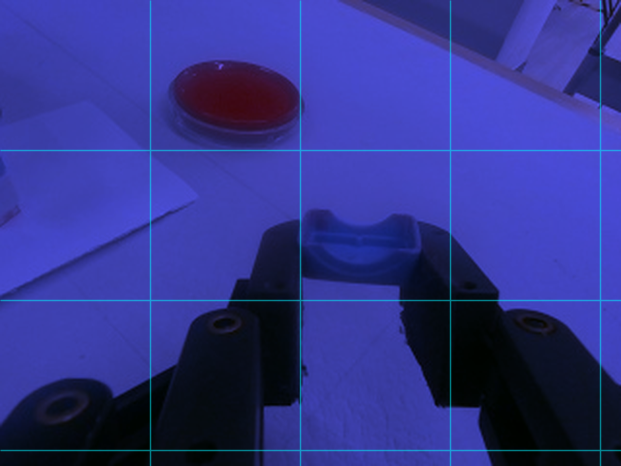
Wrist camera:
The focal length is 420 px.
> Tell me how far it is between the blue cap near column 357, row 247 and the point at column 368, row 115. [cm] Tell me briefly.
It's about 23.1 cm.
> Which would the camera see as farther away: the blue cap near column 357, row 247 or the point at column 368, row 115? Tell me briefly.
The point at column 368, row 115 is more distant.
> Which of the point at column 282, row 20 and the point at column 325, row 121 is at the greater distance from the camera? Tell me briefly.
The more distant is the point at column 282, row 20.
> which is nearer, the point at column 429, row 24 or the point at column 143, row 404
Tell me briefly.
The point at column 143, row 404, I think.
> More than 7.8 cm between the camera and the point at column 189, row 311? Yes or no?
Yes.
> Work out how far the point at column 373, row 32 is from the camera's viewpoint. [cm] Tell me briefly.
Close to 40.7 cm.
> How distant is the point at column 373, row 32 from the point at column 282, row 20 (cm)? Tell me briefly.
Roughly 8.9 cm.
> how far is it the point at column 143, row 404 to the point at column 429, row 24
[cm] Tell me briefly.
I get 176.5 cm.
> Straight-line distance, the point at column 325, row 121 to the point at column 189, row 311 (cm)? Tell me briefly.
Best guess: 16.5 cm.
